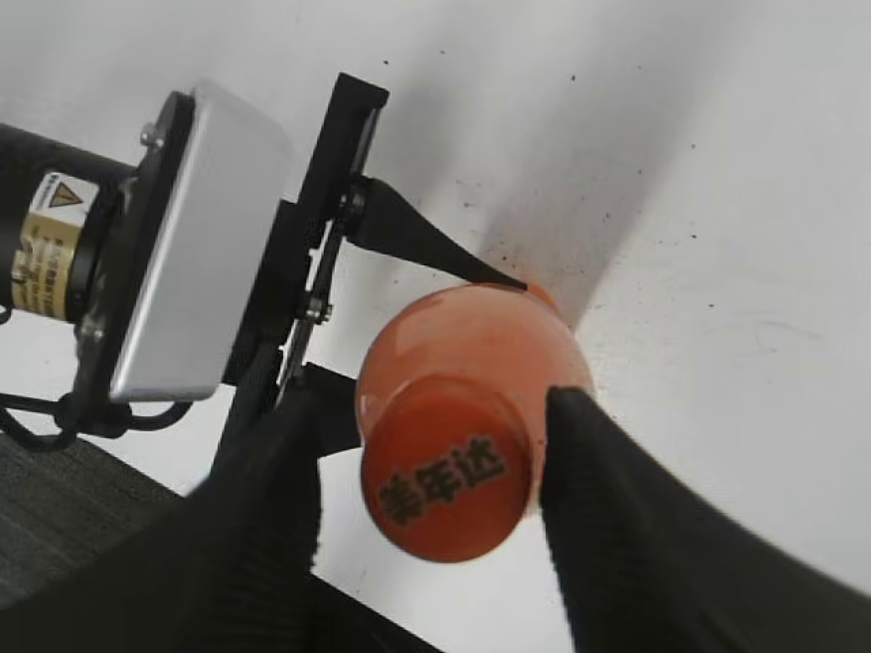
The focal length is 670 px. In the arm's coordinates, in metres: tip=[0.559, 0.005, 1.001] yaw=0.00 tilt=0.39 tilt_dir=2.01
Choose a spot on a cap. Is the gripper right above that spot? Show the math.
Cap: at (448, 484)
Where the gripper would land: (431, 441)
Offset right in the picture ≈ 0.005 m
Offset up in the picture ≈ -0.003 m
Picture right, in the arm's axes = (cos(yaw), sin(yaw)) = (cos(0.00), sin(0.00)) = (1.000, 0.000)
Picture up, in the arm's axes = (-sin(yaw), cos(yaw)) = (0.000, 1.000)
Move = offset right × picture right + offset up × picture up = 0.005 × (1.000, 0.000) + (-0.003) × (0.000, 1.000) = (0.005, -0.003) m
New position = tip + move = (0.559, 0.005) + (0.005, -0.003) = (0.564, 0.002) m
Distance to move = √(0.005² + (-0.003)²) = 0.006 m
Lined up (within 0.02 m)? 0.006 < 0.02, so yes
